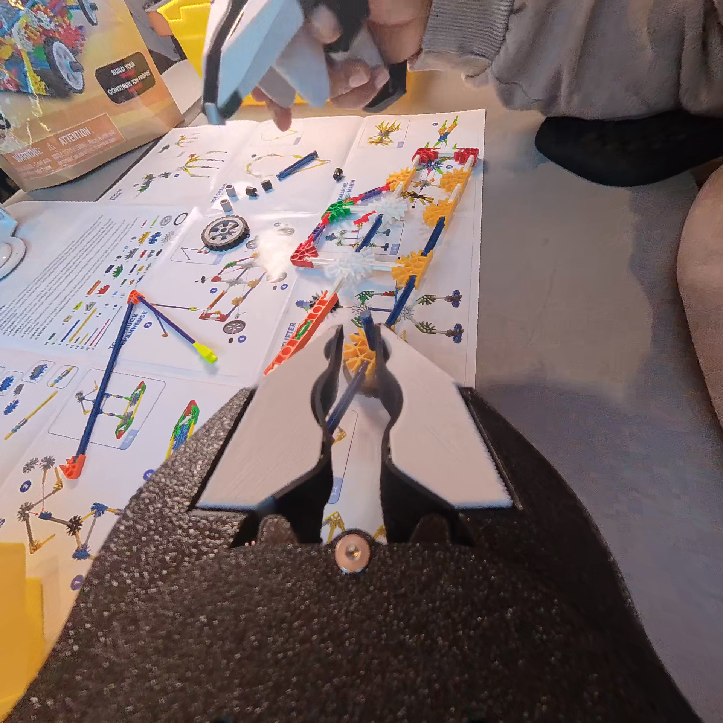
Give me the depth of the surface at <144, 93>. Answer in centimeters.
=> 39.9 centimeters.
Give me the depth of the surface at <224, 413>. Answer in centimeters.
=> 8.6 centimeters.
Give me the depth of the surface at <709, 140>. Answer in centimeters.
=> 24.8 centimeters.
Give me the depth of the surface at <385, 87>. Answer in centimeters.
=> 24.2 centimeters.
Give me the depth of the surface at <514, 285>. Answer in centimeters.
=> 22.3 centimeters.
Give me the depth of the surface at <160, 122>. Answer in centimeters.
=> 42.6 centimeters.
